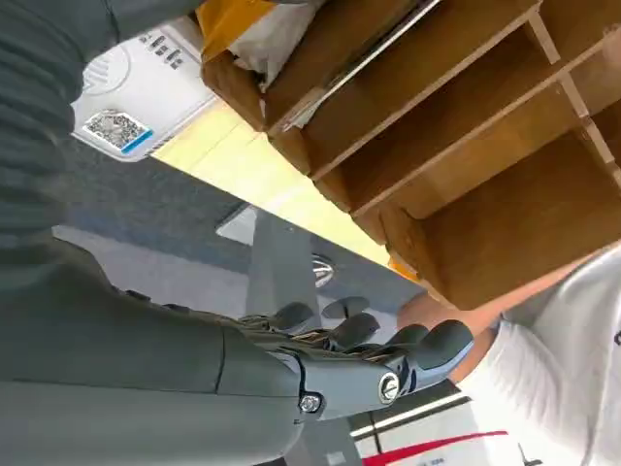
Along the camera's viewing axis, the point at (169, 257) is 173.2 cm out.
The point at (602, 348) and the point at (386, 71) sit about 63.7 cm from each other.
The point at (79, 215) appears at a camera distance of 143.1 cm.
